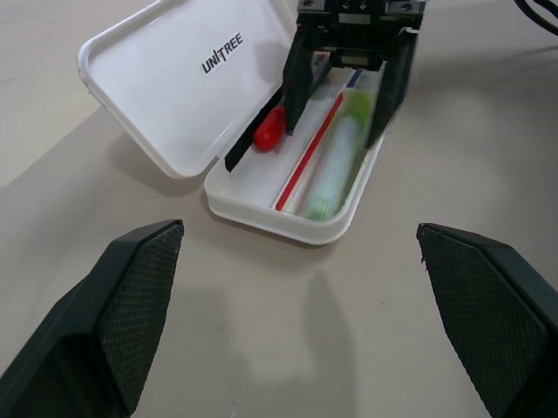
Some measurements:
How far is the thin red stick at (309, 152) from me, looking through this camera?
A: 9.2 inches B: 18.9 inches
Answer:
A: 9.2 inches
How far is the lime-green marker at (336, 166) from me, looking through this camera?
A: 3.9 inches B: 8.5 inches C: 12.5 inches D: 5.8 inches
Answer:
B: 8.5 inches
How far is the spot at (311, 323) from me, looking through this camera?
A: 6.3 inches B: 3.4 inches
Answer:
A: 6.3 inches
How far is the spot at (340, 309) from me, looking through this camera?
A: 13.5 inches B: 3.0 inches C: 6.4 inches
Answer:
C: 6.4 inches
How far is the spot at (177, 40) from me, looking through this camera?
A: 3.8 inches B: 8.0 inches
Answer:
B: 8.0 inches
